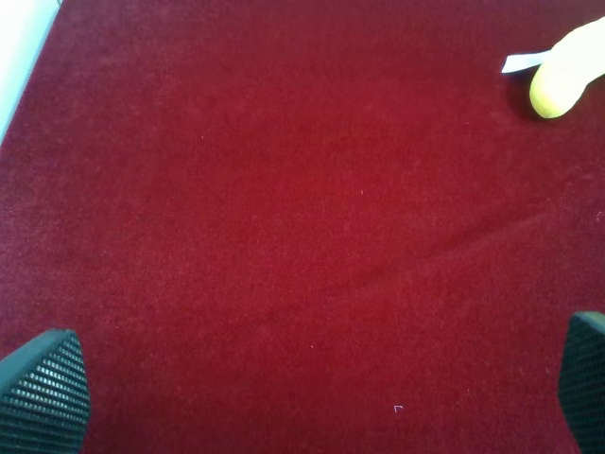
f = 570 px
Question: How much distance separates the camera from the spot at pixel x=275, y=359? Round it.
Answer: approximately 0.37 m

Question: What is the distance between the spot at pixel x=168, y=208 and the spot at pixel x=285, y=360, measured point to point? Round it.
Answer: approximately 0.15 m

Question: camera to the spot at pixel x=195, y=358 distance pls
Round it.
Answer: approximately 0.37 m

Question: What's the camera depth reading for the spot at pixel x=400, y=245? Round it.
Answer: approximately 0.42 m

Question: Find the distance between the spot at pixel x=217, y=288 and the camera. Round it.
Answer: approximately 0.40 m

